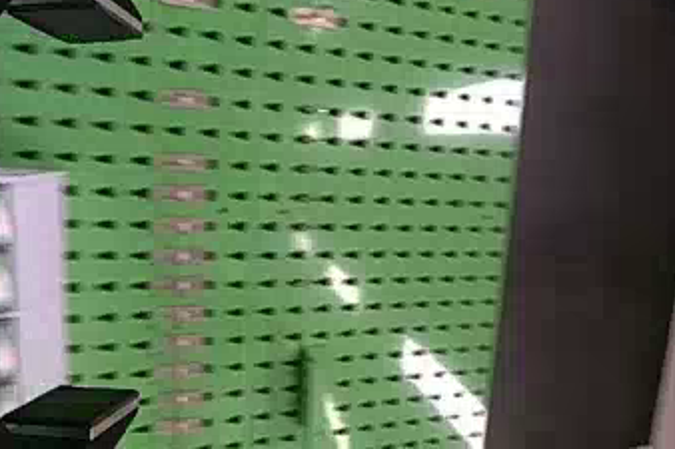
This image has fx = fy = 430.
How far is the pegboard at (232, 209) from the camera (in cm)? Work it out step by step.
True span ≈ 76.5 cm
Opposite edges: (68, 209), (508, 209)
Span in pixels = 508 − 68 = 440 px
Distance = focal length × true span / span in pixels = 430 × 76.5 / 440 = 74.8 cm
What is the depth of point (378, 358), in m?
0.824
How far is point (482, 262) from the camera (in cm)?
86.1
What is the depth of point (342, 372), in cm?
80.7
